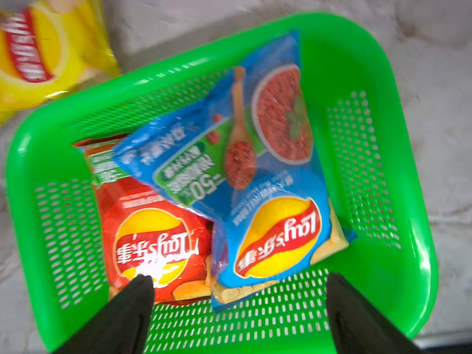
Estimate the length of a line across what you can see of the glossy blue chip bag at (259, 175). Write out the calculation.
True size ≈ 17.0 cm
Edge pixels: (206, 97), (317, 261)
Size in pixels = sqrt((317 - 206)^2 + (261 - 97)^2) = 198 px
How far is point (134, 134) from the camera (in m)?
0.164
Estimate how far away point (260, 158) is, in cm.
15.1
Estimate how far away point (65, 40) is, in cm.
24.2
